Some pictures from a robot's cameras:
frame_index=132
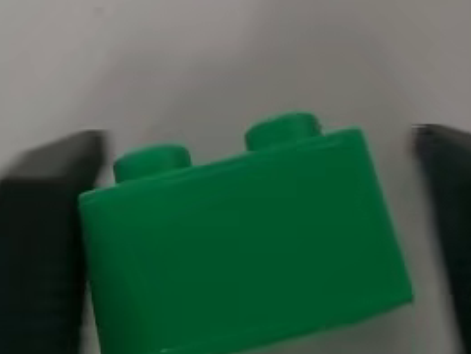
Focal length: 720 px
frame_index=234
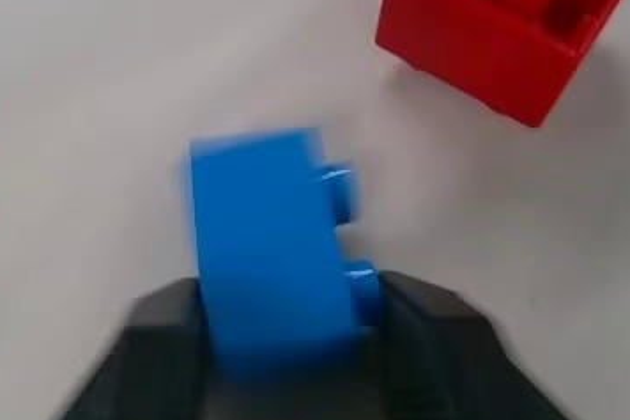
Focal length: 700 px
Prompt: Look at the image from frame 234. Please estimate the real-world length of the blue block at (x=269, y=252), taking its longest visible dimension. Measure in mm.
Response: 34 mm.

